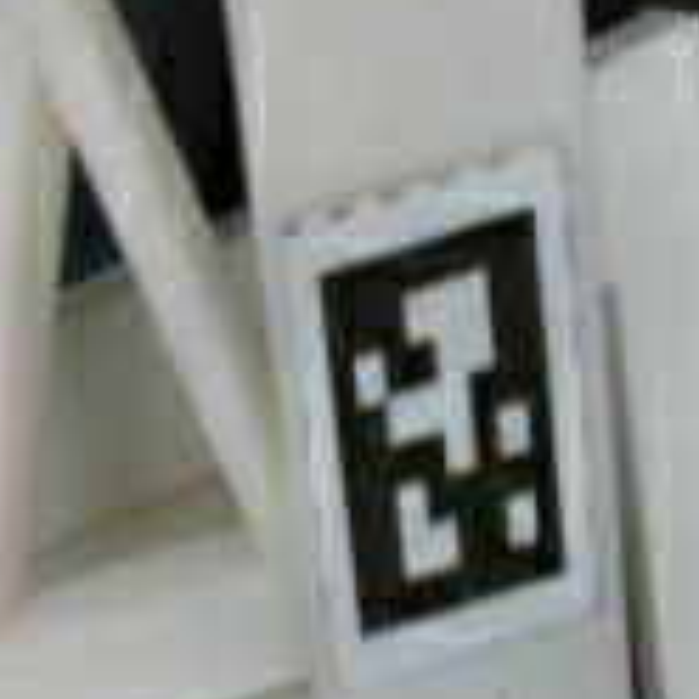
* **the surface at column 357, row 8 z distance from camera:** 0.081 metres.
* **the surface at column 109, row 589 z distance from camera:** 0.103 metres.
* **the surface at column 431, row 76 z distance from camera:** 0.081 metres.
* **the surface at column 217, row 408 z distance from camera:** 0.096 metres.
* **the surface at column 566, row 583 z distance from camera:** 0.085 metres.
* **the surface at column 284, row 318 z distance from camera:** 0.085 metres.
